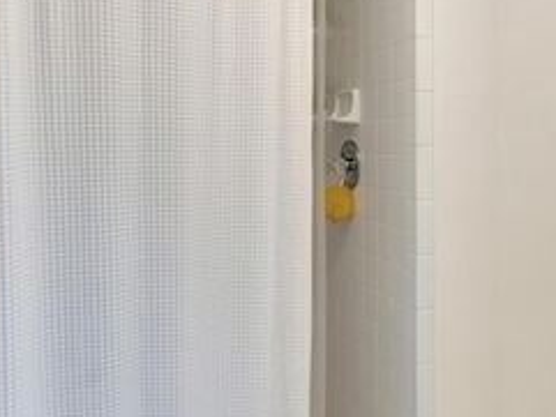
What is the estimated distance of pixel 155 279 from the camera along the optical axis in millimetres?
1519

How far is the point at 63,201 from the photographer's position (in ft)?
4.70

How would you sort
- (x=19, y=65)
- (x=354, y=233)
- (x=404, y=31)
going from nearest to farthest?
1. (x=19, y=65)
2. (x=404, y=31)
3. (x=354, y=233)

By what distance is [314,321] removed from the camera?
170cm

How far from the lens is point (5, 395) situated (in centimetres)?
144

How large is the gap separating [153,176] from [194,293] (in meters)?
0.31

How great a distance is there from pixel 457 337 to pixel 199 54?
3.52 feet

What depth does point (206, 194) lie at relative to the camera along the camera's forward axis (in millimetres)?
1519

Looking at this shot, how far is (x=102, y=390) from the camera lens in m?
1.51

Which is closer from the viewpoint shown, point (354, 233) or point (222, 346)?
point (222, 346)

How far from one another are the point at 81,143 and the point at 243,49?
16.9 inches

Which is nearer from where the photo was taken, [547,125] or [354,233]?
[547,125]

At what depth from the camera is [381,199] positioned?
1.81 metres

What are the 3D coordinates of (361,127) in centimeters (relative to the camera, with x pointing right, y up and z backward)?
(29, 27, -192)

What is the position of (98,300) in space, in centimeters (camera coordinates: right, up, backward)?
(-38, -20, -148)

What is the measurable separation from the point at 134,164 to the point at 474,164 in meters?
0.92

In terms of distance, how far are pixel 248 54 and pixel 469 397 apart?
118cm

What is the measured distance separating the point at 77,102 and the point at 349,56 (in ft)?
3.03

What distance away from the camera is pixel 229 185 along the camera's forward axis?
153 cm

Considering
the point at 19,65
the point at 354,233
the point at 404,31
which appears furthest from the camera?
the point at 354,233

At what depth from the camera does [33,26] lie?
4.47 feet

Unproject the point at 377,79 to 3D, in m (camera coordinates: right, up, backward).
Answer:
(0.32, 0.41, -1.79)

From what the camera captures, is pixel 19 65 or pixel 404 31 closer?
pixel 19 65
